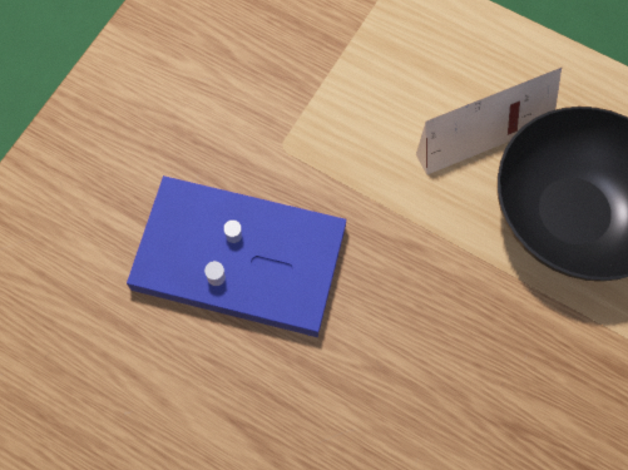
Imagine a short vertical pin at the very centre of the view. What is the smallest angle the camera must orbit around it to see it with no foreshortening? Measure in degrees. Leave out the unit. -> 70
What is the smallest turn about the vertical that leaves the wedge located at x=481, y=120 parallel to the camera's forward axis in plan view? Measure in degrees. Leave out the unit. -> 64
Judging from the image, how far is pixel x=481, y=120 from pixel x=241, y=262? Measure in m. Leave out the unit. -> 0.29
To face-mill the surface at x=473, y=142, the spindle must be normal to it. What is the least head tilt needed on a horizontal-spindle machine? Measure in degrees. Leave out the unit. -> 18
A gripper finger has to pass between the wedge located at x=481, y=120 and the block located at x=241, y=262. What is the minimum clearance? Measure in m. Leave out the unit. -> 0.11
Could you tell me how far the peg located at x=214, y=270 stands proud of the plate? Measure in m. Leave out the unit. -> 0.02
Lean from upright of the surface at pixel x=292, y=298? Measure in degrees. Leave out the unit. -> 90
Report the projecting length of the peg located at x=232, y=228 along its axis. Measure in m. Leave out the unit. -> 0.02
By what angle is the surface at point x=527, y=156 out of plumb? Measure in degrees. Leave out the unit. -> 41
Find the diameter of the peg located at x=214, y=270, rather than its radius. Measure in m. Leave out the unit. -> 0.02
